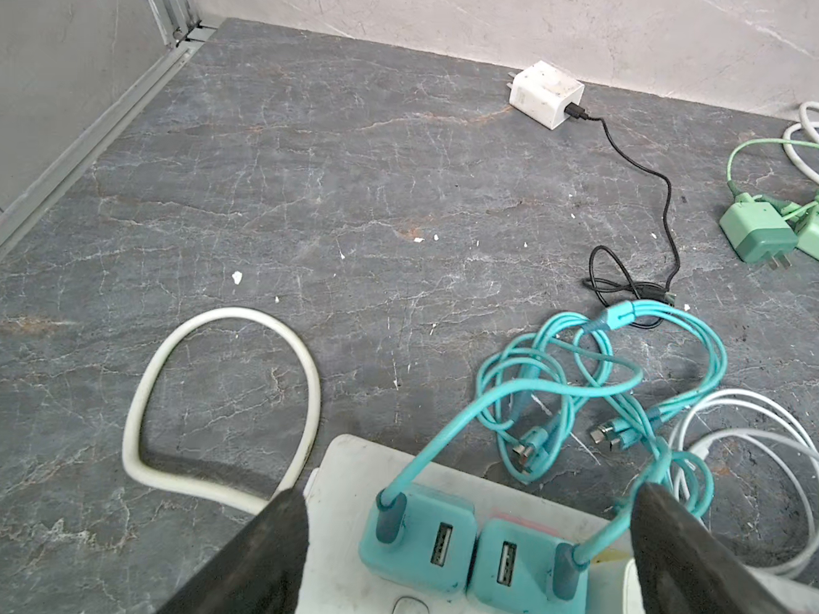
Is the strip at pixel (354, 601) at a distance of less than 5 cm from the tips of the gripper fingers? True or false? False
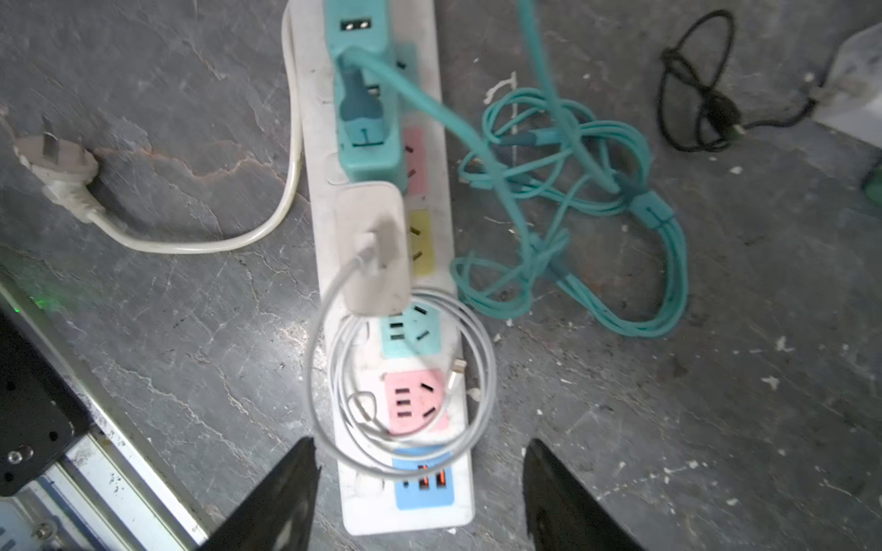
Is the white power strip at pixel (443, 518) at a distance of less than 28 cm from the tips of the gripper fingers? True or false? True
